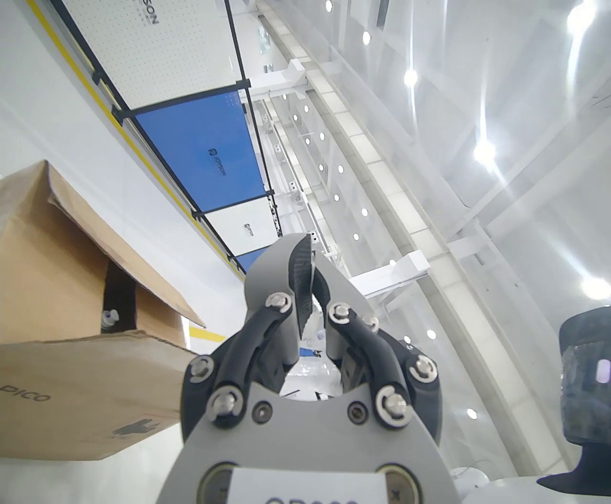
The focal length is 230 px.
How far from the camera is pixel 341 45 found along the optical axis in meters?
6.587

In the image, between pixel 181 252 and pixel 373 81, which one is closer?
pixel 181 252

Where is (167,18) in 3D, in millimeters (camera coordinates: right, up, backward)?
(-1016, 1642, -1446)

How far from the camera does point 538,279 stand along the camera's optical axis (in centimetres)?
351.2

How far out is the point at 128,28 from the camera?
4.641 feet

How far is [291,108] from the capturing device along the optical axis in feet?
28.341

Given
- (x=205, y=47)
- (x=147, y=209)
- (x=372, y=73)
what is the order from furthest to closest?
(x=372, y=73) > (x=147, y=209) > (x=205, y=47)

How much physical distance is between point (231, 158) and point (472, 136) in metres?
4.005

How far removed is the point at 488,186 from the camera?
12.610 feet

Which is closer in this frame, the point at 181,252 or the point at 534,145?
the point at 181,252

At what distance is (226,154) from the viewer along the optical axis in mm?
2588

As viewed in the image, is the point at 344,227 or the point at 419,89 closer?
the point at 419,89

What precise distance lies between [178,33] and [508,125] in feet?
13.785

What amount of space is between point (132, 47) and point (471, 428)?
8.149 m

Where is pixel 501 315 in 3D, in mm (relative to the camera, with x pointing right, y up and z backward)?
(3766, -1259, -4344)

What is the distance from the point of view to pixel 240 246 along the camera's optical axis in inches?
170.97

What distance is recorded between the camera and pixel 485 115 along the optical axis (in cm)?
342.4

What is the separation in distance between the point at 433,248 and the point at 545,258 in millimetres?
2084

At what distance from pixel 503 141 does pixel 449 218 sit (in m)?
1.882

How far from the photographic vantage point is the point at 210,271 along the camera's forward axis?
3206 mm

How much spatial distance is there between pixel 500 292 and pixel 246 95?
5292 mm

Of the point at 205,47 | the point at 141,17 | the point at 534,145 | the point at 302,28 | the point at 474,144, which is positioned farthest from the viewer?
the point at 302,28

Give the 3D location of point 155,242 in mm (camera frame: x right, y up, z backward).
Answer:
(-1367, 86, -1955)
